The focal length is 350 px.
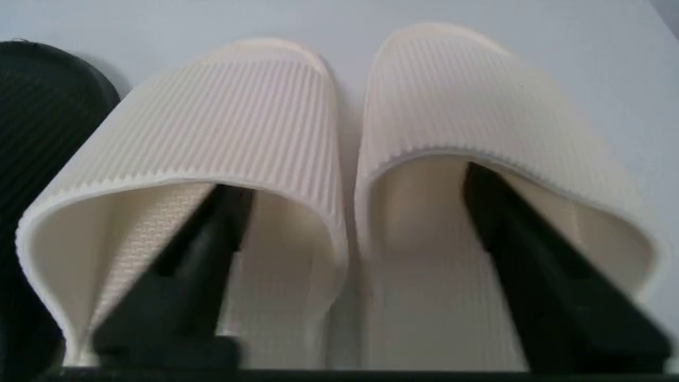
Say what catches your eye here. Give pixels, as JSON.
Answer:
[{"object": "white slippers", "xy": [265, 117]}]

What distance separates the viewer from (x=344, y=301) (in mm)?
160

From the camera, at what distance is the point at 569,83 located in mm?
179

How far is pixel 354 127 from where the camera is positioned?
169mm

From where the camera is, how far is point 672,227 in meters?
0.17

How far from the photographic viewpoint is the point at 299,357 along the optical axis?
13.6 cm
